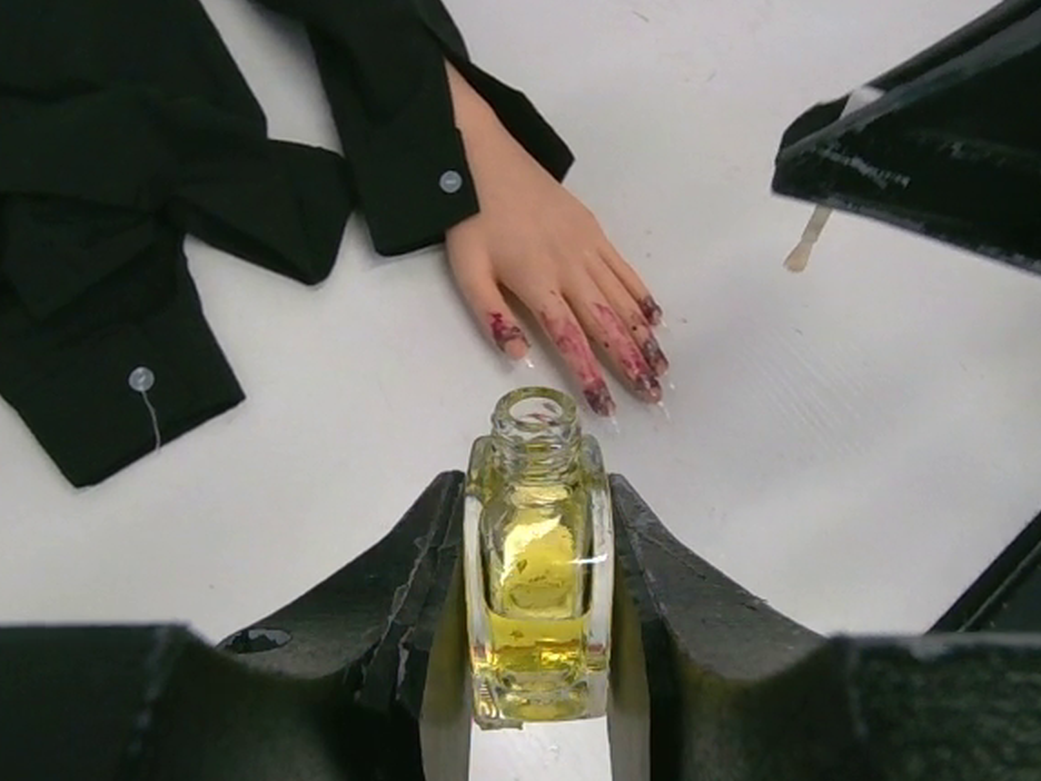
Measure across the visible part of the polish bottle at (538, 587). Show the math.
Real size ~ 5.1 cm
Edges: (538, 387), (538, 721)
Size in the image = 721 - 387 = 334 px
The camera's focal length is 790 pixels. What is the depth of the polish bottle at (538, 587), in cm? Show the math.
Distance = focal length * real size / size in the image = 790 * 5.1 / 334 = 12.1 cm
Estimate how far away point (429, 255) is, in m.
0.453
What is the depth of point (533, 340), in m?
0.442
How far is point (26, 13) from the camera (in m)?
0.414
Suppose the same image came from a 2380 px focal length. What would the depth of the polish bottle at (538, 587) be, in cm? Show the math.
Distance = focal length * real size / size in the image = 2380 * 5.1 / 334 = 36.3 cm
